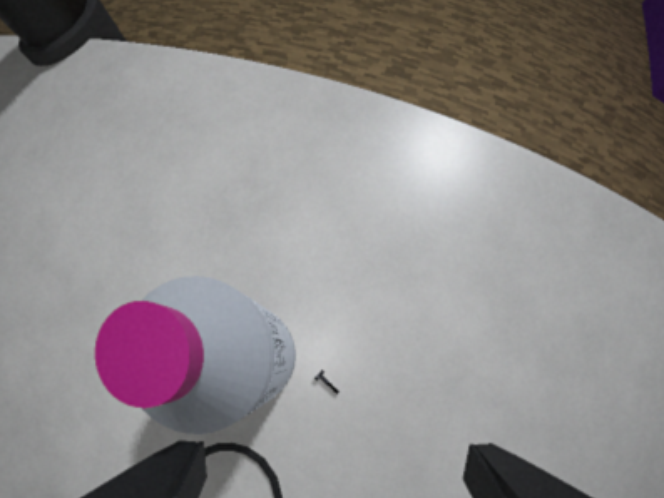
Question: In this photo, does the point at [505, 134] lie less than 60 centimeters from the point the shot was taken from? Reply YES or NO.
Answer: NO

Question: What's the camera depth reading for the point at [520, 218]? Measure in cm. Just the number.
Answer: 26.2

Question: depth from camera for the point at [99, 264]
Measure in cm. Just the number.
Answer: 25.7

